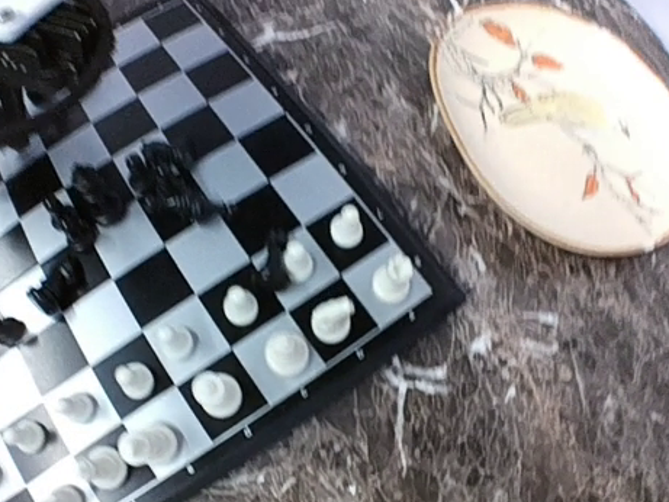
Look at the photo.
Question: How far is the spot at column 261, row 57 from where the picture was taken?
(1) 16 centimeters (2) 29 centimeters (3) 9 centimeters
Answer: 2

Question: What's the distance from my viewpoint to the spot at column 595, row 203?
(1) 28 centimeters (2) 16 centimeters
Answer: 1

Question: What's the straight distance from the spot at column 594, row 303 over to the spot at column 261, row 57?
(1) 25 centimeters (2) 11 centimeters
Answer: 1

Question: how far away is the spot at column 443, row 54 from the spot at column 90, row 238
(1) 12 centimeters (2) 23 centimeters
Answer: 2

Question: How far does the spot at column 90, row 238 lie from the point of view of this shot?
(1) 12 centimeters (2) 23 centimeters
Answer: 2

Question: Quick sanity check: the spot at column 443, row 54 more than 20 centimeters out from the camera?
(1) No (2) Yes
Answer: 2

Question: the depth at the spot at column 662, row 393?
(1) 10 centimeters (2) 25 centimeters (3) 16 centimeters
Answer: 2

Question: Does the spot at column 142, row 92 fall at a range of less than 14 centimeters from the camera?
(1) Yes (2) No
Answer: 2

